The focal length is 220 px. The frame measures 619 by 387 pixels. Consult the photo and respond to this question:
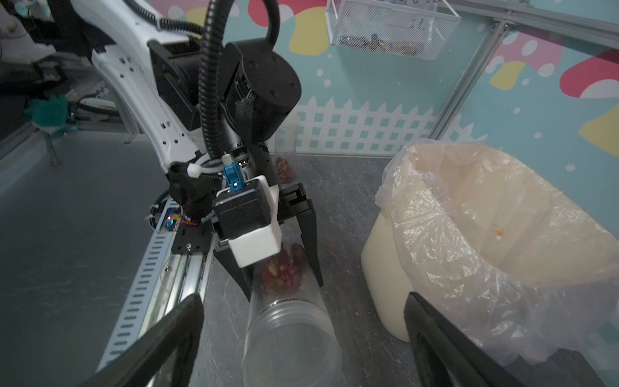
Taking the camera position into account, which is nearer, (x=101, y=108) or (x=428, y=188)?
(x=428, y=188)

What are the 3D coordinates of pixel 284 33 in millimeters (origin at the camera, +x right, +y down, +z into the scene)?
(-52, -368, 555)

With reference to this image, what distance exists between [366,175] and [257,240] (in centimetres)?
59.6

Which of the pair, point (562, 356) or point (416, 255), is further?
point (562, 356)

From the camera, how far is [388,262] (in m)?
0.35

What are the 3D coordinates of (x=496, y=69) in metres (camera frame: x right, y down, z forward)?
(0.546, -0.312, 0.613)

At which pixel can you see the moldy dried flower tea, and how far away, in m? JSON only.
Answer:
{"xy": [285, 267], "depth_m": 0.199}

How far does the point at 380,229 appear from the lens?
14.60 inches

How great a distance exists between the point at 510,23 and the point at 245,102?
0.78m

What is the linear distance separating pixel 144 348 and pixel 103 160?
2.351 ft

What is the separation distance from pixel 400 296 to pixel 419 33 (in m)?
0.50

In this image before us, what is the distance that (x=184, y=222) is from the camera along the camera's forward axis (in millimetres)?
469

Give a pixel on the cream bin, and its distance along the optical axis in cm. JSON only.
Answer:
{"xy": [385, 267], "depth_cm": 35.9}

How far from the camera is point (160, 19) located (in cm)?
25.2

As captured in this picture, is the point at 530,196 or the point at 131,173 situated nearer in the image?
the point at 530,196

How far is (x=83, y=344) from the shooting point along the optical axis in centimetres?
32.6

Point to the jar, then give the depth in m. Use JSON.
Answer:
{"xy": [291, 328], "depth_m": 0.136}

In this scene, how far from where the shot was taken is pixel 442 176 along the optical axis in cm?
35.6

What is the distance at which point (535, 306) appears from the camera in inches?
7.11

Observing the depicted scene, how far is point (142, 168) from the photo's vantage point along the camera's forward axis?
57.5cm
